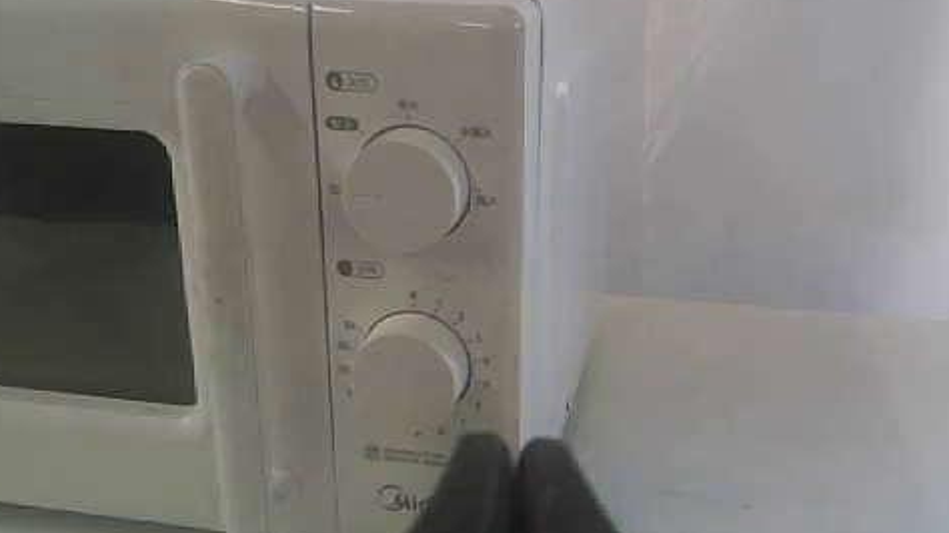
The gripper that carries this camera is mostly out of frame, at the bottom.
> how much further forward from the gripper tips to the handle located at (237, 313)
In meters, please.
About 0.249 meters
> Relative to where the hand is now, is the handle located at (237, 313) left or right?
Left
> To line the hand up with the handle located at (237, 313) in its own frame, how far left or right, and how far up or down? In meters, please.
Left: 0.103 meters, then down: 0.085 meters
